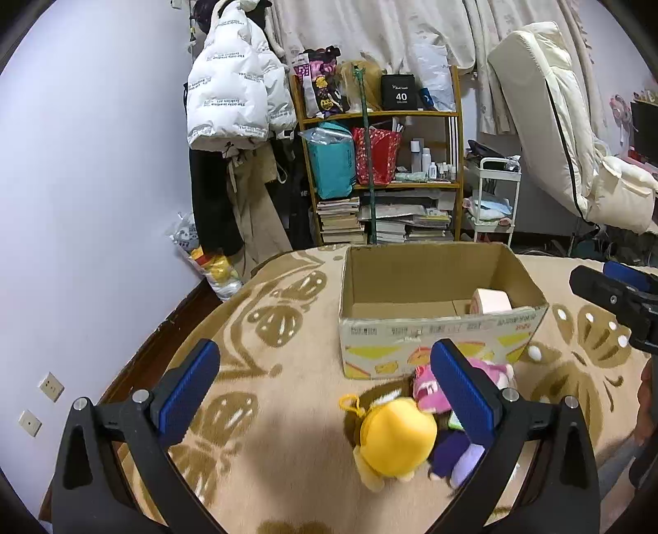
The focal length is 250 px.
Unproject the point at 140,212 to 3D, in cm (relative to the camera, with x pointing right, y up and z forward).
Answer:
(-77.9, 23.3, 84.4)

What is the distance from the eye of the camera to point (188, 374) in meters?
0.077

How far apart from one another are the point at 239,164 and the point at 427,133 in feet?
3.055

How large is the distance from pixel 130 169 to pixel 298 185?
80.2cm

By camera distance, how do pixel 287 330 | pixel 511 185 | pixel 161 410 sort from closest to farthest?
pixel 161 410
pixel 287 330
pixel 511 185

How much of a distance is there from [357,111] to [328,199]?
426mm

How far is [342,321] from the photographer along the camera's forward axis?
0.239 meters

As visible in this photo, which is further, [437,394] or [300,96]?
[300,96]

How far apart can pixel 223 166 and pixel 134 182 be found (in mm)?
403

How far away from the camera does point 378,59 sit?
88.1 cm

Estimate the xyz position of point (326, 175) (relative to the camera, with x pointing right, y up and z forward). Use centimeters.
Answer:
(0.4, 38.9, 102.3)

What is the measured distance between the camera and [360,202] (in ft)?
3.720

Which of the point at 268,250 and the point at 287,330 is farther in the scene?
the point at 268,250

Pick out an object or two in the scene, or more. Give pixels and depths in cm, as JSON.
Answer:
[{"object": "pink plush", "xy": [427, 392], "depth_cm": 22.7}, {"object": "purple plush", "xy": [452, 456], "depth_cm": 17.3}, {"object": "yellow plush", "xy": [397, 437], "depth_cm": 19.2}, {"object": "pale roll", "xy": [491, 302], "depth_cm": 29.3}]

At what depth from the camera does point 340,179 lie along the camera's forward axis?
3.382ft

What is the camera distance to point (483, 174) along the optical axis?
2.576 ft

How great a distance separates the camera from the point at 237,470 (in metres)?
0.204

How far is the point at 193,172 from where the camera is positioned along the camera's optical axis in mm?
893
